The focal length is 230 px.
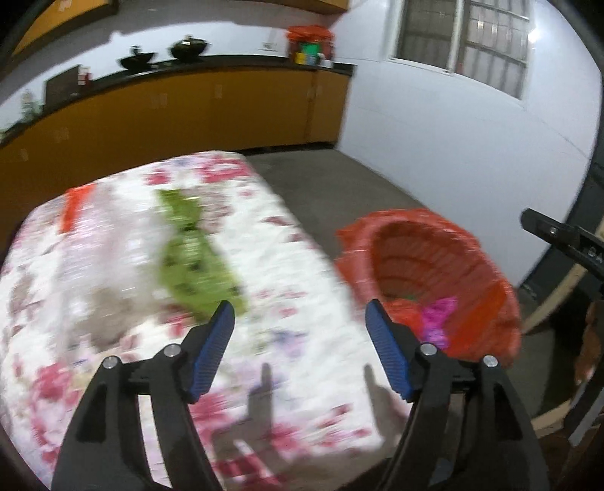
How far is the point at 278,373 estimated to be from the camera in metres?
0.16

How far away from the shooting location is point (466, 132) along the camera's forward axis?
39.97 inches

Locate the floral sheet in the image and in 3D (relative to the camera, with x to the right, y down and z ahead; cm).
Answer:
(286, 260), at (-1.5, 1.4, 24.7)

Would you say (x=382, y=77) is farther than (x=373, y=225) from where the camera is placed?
Yes

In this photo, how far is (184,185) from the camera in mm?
346

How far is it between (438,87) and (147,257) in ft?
5.61

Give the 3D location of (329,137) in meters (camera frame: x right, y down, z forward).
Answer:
(0.263, -1.009, 1.966)

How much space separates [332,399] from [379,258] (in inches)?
9.94

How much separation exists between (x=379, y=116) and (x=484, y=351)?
1797 millimetres

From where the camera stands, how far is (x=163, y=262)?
17.2 cm

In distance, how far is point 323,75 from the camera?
1500mm

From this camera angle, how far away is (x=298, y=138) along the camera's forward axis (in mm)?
1824

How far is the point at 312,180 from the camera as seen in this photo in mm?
1524

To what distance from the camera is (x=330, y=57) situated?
1634 millimetres

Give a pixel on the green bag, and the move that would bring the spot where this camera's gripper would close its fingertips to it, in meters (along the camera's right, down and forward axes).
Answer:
[196, 264], offset (-0.100, -0.018, 0.078)

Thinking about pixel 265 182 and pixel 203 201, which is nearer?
pixel 203 201

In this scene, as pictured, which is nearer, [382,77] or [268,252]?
[268,252]

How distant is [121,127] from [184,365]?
168.3 centimetres

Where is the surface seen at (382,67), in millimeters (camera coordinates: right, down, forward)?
(637, -1400, 1322)
